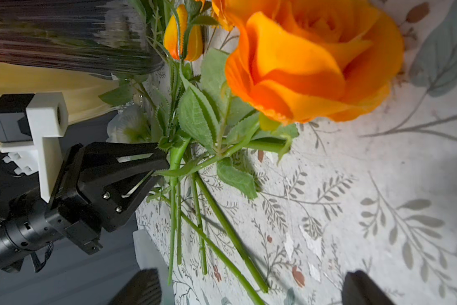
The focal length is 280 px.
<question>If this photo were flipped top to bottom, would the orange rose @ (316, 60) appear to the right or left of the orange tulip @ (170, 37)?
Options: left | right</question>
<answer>right</answer>
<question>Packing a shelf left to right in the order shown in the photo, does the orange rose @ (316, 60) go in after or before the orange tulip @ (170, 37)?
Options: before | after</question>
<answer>after</answer>
